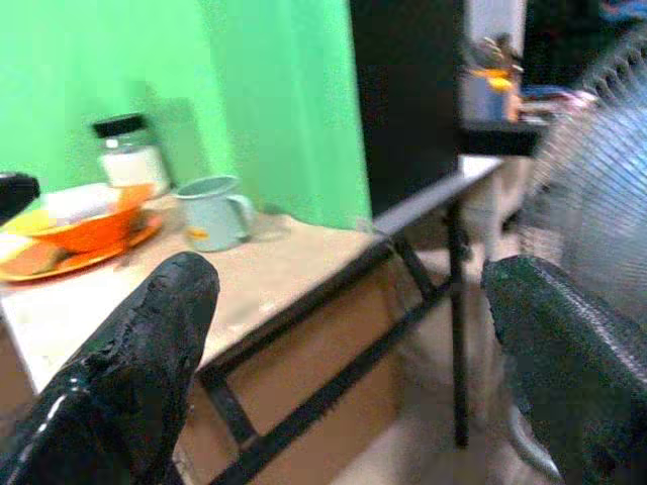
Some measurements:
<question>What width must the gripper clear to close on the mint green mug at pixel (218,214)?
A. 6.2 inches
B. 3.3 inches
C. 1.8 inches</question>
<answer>B</answer>
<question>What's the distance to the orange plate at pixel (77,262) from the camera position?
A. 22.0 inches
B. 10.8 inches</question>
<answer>A</answer>
